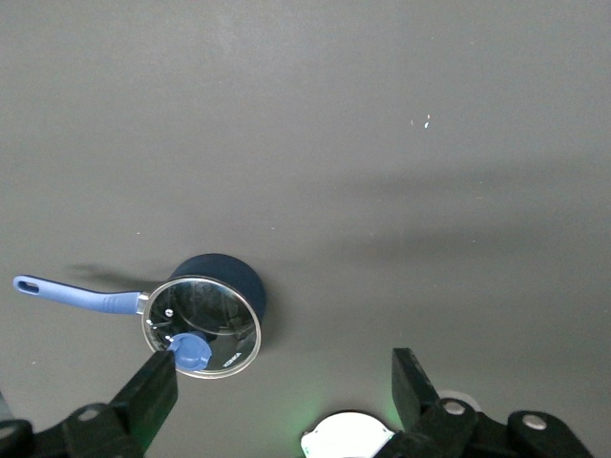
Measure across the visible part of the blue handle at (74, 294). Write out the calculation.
True span: about 19.7 cm
Edge pixels: (14, 286), (143, 305)
Span in pixels = sqrt((143 - 14)^2 + (305 - 286)^2) = 130 px
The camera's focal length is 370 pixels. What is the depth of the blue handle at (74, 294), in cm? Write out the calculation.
Distance = focal length * true span / span in pixels = 370 * 19.7 / 130 = 56.1 cm
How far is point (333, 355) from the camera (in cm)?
62.9
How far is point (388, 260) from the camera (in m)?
0.553
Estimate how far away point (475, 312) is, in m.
0.575
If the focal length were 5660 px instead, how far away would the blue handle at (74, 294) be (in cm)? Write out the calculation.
Distance = focal length * true span / span in pixels = 5660 * 19.7 / 130 = 857.7 cm
